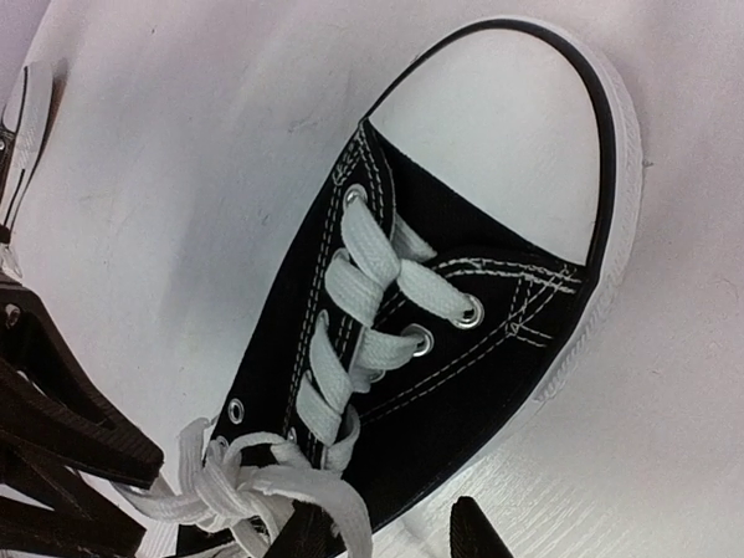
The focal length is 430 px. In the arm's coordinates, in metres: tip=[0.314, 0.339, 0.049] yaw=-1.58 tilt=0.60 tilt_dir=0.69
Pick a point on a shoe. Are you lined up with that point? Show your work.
Shoe: at (442, 291)
Where the gripper would land if it went straight down: (430, 475)
Gap right in the picture ~ 0.008 m
Gap up in the picture ~ 0.053 m
Picture right, in the arm's axes = (cos(yaw), sin(yaw)) = (cos(-1.58), sin(-1.58)) = (-0.009, -1.000)
Picture up, in the arm's axes = (-sin(yaw), cos(yaw)) = (1.000, -0.009)
Move = gap right * picture right + gap up * picture up = 0.008 * (-0.009, -1.000) + 0.053 * (1.000, -0.009) = (0.053, -0.008) m
Goal = tip + move = (0.314, 0.339) + (0.053, -0.008) = (0.367, 0.331) m
Distance to move = sqrt(0.053**2 + (-0.008)**2) = 0.054 m
Lined up (within 0.02 m)? 0.054 >= 0.02, so no
